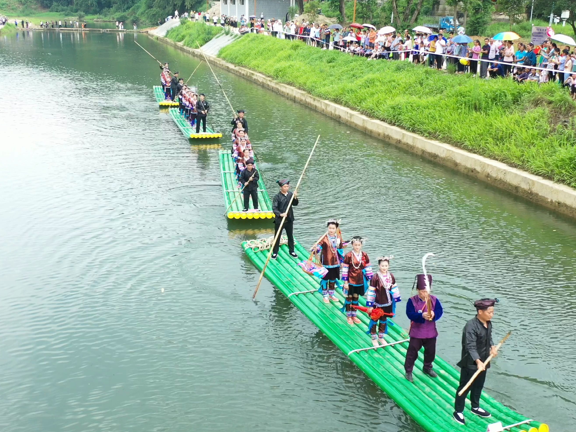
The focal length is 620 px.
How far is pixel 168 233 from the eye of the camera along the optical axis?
14.1m

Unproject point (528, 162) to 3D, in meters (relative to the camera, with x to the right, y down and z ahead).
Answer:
(6.78, -1.52, 17.70)

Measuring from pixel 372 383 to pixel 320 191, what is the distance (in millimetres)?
8916

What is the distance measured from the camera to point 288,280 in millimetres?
11687

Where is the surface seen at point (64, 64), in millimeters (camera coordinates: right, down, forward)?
(-17492, -11814, 48146)

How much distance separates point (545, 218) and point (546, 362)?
707 centimetres

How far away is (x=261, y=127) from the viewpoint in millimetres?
25634

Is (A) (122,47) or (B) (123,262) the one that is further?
(A) (122,47)

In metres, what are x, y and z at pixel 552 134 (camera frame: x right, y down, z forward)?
(7.77, -2.40, 18.41)

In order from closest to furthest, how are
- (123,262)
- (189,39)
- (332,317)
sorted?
(332,317)
(123,262)
(189,39)

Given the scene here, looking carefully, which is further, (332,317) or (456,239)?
(456,239)

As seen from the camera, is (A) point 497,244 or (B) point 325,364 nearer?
(B) point 325,364

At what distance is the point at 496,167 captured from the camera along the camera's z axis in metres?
18.1

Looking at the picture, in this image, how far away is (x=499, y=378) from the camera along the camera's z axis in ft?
29.5

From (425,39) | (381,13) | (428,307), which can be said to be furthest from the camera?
(381,13)

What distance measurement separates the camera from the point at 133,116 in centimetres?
2809

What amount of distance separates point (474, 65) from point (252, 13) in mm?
39917

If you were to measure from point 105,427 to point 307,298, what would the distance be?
4266 millimetres

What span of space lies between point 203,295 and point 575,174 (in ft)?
34.3

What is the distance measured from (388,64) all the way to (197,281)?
20.2 meters

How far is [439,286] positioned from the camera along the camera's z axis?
11782mm

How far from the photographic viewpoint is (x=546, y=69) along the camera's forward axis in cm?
2054

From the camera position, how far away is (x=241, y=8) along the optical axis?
63.3 m
